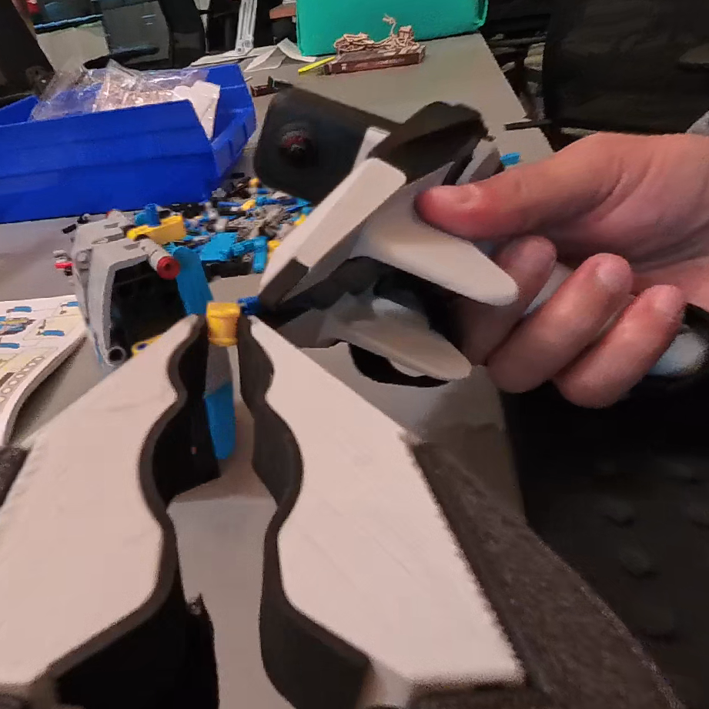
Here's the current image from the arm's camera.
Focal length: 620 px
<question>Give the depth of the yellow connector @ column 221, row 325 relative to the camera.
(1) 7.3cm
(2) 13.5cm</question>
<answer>(2) 13.5cm</answer>
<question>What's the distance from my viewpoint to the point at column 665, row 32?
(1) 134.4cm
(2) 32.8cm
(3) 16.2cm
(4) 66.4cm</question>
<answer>(1) 134.4cm</answer>
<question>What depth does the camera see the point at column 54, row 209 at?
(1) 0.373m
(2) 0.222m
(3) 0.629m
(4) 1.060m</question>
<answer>(3) 0.629m</answer>
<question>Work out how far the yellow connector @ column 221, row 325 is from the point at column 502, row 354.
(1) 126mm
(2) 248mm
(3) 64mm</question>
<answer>(1) 126mm</answer>
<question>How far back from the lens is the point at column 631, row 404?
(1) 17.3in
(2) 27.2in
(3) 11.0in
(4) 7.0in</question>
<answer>(3) 11.0in</answer>
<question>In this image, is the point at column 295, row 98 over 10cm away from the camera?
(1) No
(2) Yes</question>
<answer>(2) Yes</answer>
